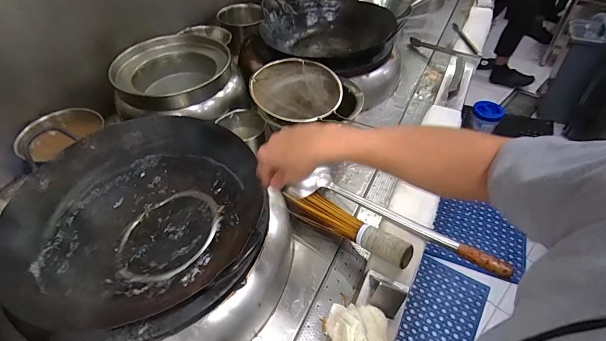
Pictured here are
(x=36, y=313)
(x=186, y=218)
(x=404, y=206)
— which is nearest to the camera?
(x=36, y=313)

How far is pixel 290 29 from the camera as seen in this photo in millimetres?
1210

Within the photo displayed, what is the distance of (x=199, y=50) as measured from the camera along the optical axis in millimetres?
1013

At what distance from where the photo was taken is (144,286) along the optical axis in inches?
22.35

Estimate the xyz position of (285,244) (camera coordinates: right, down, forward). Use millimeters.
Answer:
(-38, 161, 742)

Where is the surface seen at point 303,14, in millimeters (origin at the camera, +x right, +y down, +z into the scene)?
(2, -556, 1222)

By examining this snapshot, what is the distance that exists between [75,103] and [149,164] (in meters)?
0.473

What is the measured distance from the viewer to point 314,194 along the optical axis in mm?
757

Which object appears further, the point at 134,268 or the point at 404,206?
the point at 404,206

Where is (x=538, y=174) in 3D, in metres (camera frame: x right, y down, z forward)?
(0.206, 0.003, 0.298)

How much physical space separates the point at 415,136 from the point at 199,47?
2.662 ft

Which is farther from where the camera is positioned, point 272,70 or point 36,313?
point 272,70

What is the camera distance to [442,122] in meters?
0.962

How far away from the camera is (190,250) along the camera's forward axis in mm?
605

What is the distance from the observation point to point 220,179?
72.8 centimetres

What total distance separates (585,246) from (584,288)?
2.6cm

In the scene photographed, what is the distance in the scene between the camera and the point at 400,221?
710mm

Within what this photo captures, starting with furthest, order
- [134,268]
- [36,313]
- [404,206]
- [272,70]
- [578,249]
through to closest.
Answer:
[272,70] > [404,206] > [134,268] > [36,313] > [578,249]

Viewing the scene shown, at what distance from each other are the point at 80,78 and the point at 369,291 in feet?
3.350

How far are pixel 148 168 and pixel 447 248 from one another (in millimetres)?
645

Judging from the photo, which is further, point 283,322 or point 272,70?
point 272,70

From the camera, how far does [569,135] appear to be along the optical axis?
2.262 metres

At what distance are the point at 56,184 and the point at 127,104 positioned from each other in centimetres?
31.2
